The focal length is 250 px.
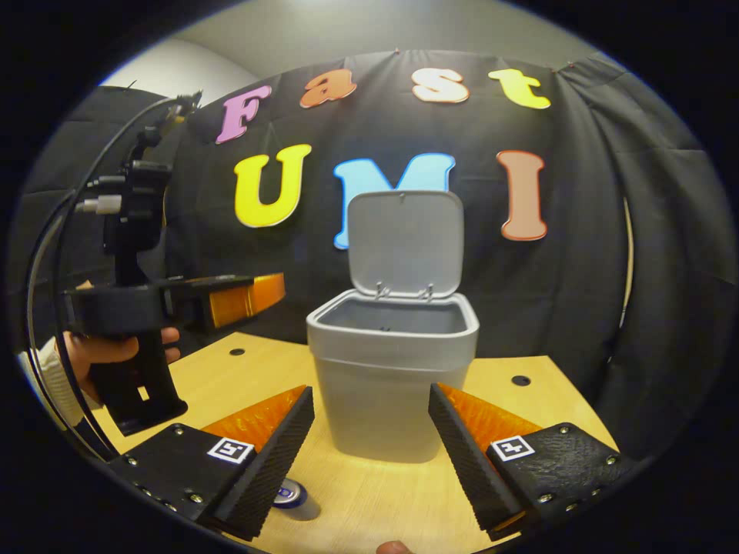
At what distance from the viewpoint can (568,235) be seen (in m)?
0.541

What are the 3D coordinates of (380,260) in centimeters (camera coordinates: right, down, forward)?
(2.0, -3.3, 43.0)

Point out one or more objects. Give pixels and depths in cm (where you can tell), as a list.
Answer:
- pop can (292, 494)
- small grey plastic desktop bin (390, 385): 24.9 cm

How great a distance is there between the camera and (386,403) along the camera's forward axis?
25.7 centimetres

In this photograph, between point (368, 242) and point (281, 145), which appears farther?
point (281, 145)

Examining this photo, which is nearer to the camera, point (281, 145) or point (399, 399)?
point (399, 399)

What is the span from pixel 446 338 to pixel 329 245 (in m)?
0.544

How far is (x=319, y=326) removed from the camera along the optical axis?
265 mm

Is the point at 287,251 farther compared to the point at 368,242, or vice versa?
the point at 287,251

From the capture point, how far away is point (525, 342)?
2.060 ft

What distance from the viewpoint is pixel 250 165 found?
2.382ft

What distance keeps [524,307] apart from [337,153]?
769mm

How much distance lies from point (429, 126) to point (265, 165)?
559 millimetres

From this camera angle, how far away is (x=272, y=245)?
0.740m

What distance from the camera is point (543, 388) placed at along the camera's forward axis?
415mm

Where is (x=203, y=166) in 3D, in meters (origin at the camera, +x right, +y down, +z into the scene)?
(-0.714, -0.548, 0.775)

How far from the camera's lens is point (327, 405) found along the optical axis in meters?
0.291

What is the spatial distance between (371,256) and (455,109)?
0.633 metres
